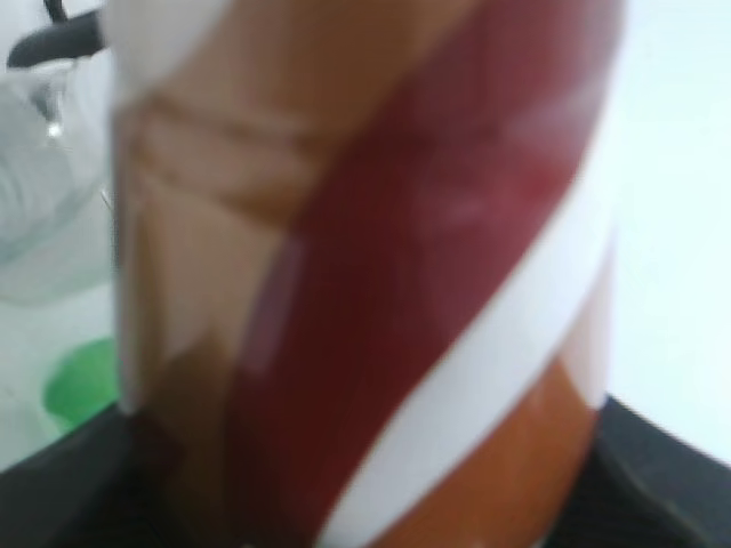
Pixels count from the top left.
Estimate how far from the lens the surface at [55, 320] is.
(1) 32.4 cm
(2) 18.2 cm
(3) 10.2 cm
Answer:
1
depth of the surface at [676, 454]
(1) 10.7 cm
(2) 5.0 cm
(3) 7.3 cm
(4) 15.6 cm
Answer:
3
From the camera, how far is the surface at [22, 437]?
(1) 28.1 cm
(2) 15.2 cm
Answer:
1
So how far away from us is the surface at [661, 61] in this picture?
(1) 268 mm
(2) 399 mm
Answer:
2
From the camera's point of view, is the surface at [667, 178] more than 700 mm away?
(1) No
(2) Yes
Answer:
1
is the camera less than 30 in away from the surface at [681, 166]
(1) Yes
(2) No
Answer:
1
